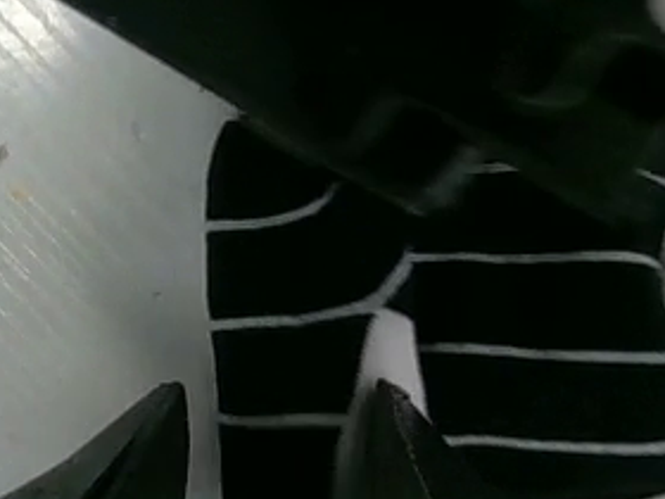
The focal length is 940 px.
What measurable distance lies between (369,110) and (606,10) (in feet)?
0.057

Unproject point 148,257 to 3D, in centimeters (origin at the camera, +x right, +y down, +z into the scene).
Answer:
(-3.3, 0.2, 16.5)

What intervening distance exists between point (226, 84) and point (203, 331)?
101 millimetres

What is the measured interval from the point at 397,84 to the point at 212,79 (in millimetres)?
15

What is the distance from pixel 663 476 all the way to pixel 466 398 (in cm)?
3.9

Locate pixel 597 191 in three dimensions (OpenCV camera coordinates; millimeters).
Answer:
(18, -4, 64)

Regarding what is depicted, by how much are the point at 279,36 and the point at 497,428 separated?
11.2 cm

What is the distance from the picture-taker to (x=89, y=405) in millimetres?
161

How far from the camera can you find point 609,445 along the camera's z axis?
0.539ft

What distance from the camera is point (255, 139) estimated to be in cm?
15.3

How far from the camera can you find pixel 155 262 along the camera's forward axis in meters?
0.166

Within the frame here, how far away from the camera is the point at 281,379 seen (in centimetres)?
14.9

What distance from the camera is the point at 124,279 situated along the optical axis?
16.4cm

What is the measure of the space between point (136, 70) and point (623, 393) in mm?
104

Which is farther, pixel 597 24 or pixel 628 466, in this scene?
pixel 628 466

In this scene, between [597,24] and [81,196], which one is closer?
[597,24]

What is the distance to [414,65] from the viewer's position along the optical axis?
0.213 feet

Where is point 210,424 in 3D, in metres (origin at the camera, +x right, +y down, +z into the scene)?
(-0.022, 0.031, 0.165)

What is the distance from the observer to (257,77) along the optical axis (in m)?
0.069

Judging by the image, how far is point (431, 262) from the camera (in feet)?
0.549
